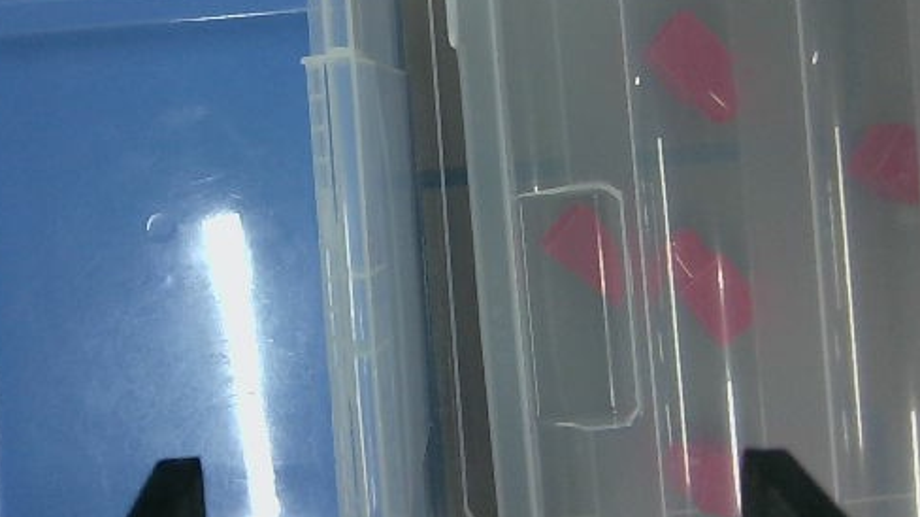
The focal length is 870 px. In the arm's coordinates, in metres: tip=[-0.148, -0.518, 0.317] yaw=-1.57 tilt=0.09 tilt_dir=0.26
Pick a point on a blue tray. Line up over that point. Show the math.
Blue tray: at (98, 146)
Where the gripper would land: (435, 250)
Error right in the picture ≈ -0.185 m
Error up in the picture ≈ 0.058 m
Picture right, in the arm's axes = (cos(yaw), sin(yaw)) = (cos(-1.57), sin(-1.57)) = (0.001, -1.000)
Picture up, in the arm's axes = (-sin(yaw), cos(yaw)) = (1.000, 0.001)
Move = error right * picture right + error up * picture up = -0.185 * (0.001, -1.000) + 0.058 * (1.000, 0.001) = (0.058, 0.185) m
New position = tip + move = (-0.148, -0.518) + (0.058, 0.185) = (-0.090, -0.333) m
Distance to move = sqrt(0.058^2 + 0.185^2) = 0.194 m
Lined up to begin with (within 0.02 m)? 0.194 >= 0.02, so no
